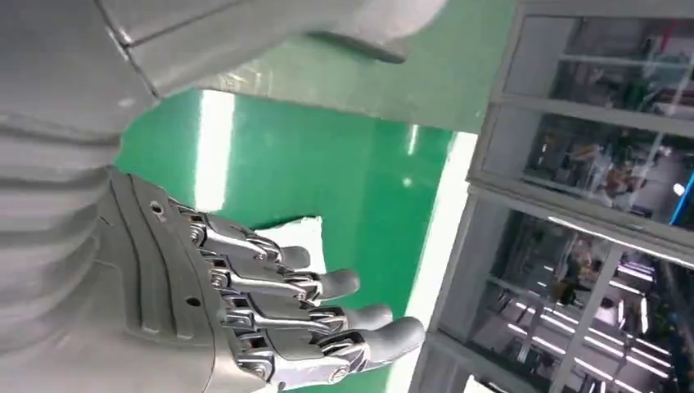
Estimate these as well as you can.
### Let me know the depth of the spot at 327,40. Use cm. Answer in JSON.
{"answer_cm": 31.3}

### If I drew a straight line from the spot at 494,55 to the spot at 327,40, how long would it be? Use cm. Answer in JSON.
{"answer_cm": 40.2}

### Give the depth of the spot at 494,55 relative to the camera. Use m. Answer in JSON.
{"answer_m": 0.596}

